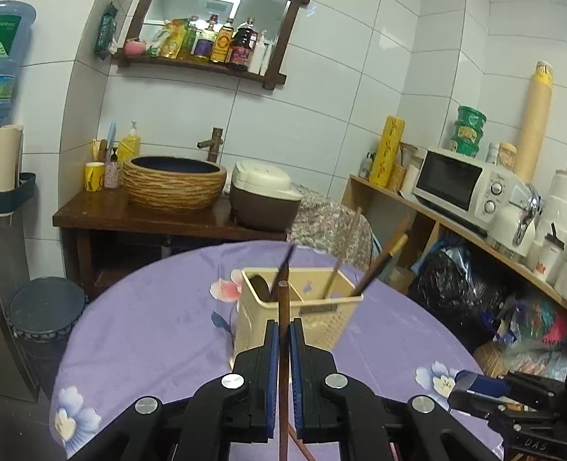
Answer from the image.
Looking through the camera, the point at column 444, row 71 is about 109.6 centimeters away.
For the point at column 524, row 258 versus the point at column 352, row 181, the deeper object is the point at column 352, row 181.
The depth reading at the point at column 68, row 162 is 72.9 centimeters.
